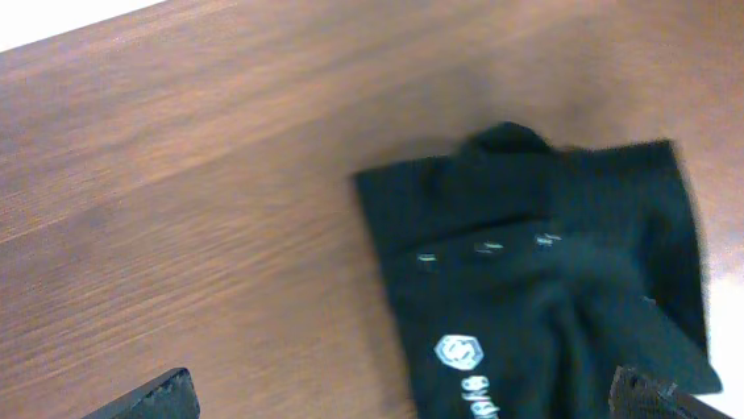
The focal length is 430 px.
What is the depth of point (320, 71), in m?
0.355
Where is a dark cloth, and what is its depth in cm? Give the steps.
Pixel: (535, 241)
Endpoints: (399, 334), (698, 253)
Apparent span = sqrt((698 - 399)^2 + (334 - 253)^2) = 310 px
Physical span ≈ 21.1 cm
Distance = focal length * physical span / apparent span = 430 * 21.1 / 310 = 29.3 cm
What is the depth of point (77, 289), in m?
0.304
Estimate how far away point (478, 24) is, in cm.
37.9
